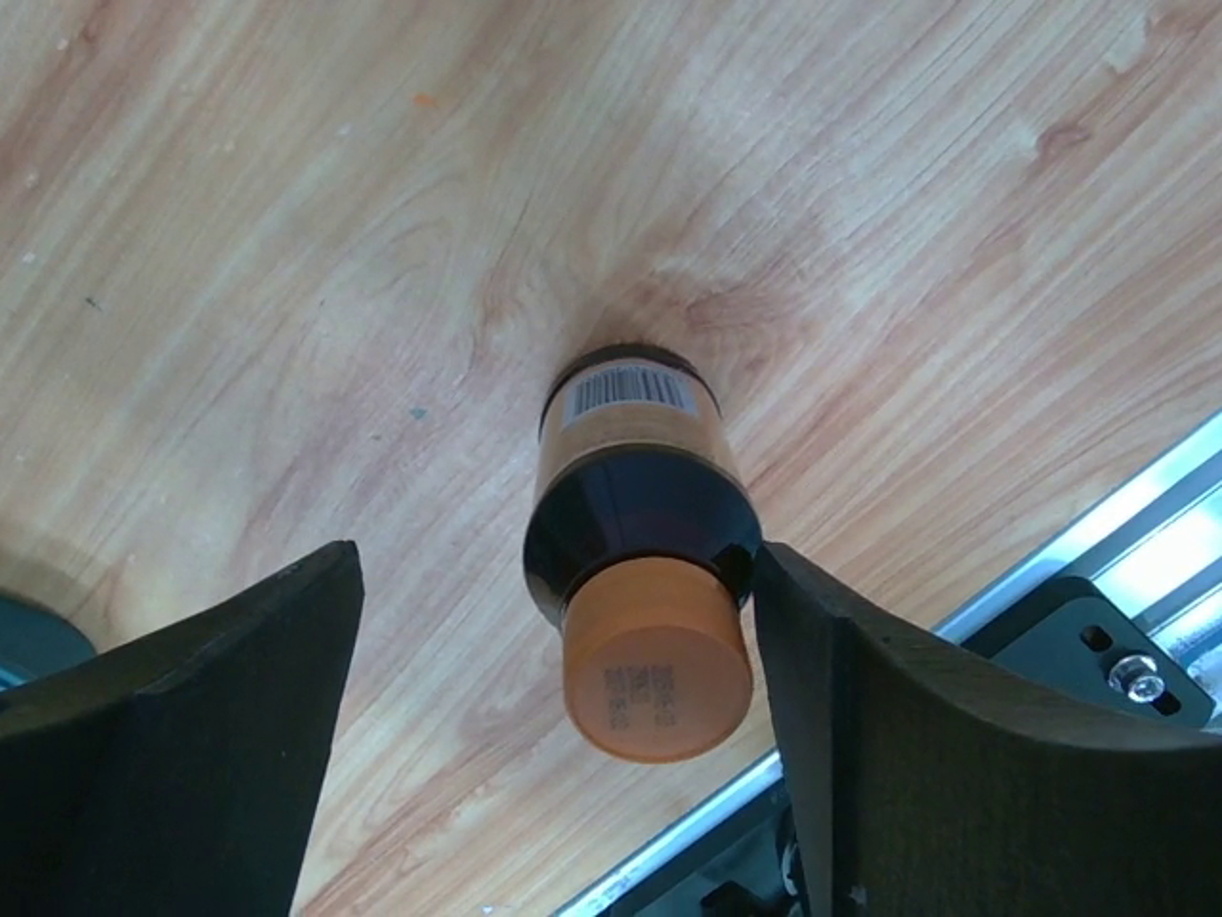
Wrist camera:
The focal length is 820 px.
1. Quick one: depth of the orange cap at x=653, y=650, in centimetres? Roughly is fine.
~11cm
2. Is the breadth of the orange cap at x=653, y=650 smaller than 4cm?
yes
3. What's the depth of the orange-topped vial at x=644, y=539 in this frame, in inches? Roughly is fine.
~5in
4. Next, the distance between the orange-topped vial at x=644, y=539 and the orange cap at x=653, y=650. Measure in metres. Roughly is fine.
~0.02m
